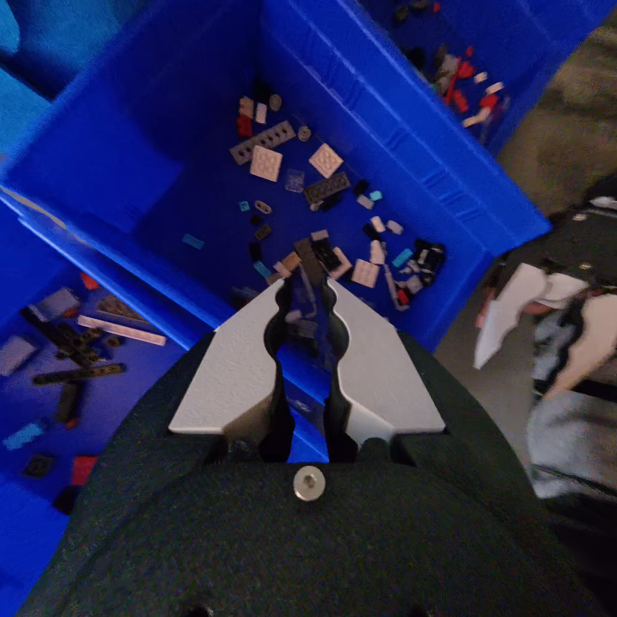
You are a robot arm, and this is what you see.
Can you tell how far the spot at pixel <289, 370> is from the camera? (Unit: centimetres) Digits only.
Answer:
16.5
Tell me how far into the scene the spot at pixel <597, 596> sits, measured from the camera. (Unit: centimetres) Digits only.
Answer:
29.3
What's the distance from my viewpoint to the spot at pixel <18, 570>? (Unit: centimetres) Digits only.
Answer:
17.6
How far into the scene is the spot at pixel <429, 387>, counting from the camera? (Unit: centimetres) Digits only.
Answer:
7.4
Measured from the camera, is the spot at pixel <30, 464> farther than the spot at pixel <439, 6>? Return a boolean.
Answer:
false
depth of the spot at pixel <22, 42>
(Unit: centimetres) Digits only.
Answer:
12.1
